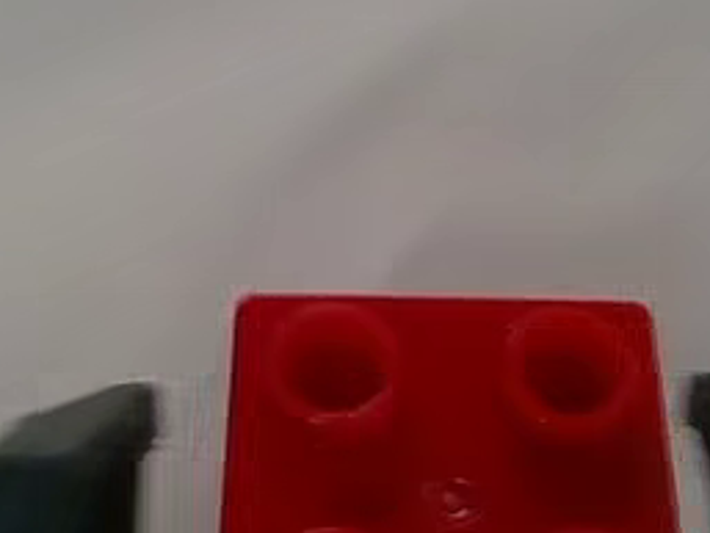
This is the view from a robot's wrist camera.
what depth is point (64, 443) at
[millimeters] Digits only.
88
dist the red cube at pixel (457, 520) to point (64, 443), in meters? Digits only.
0.032
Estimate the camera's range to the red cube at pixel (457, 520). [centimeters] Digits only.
8.5
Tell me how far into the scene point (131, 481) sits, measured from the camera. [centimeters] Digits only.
9.7
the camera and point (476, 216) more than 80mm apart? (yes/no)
yes
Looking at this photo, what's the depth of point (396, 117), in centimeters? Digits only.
14.4
